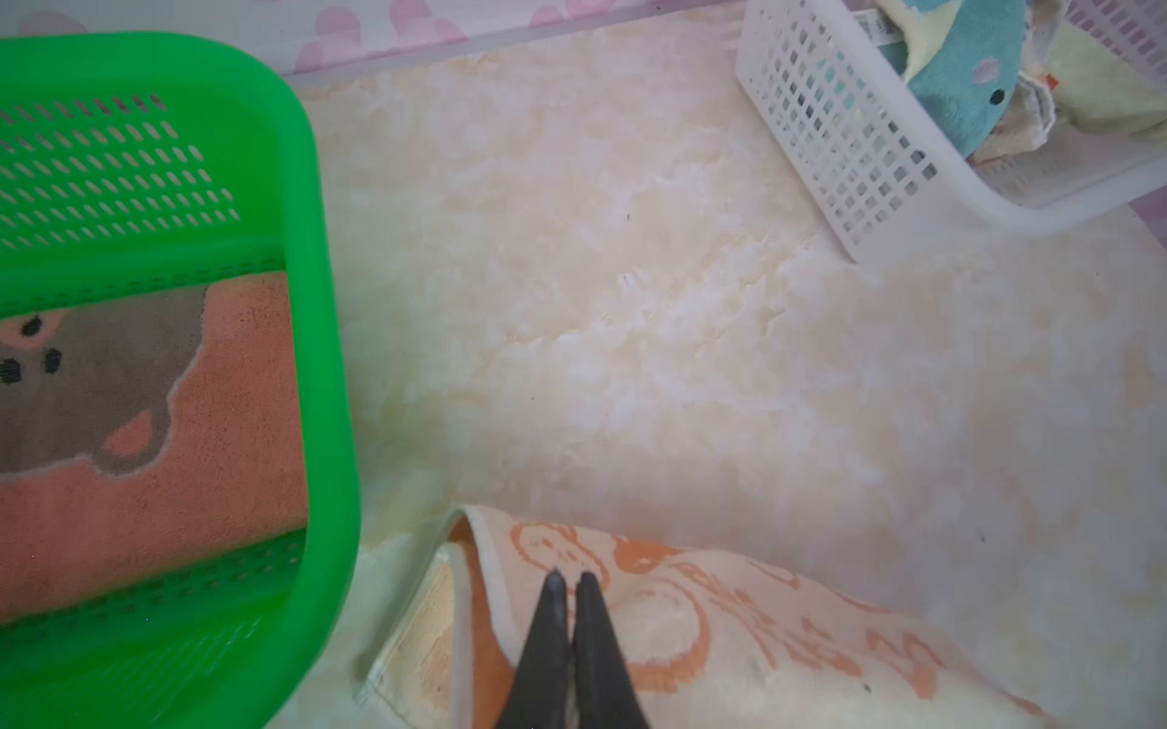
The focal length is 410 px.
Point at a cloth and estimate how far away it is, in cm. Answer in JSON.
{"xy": [152, 457], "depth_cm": 19.6}
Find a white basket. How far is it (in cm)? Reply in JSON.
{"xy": [897, 191], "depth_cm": 23.7}
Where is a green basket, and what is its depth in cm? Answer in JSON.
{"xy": [160, 180], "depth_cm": 21.3}
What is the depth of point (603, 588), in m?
0.12
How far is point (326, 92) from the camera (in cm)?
29.7
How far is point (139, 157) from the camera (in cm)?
20.2
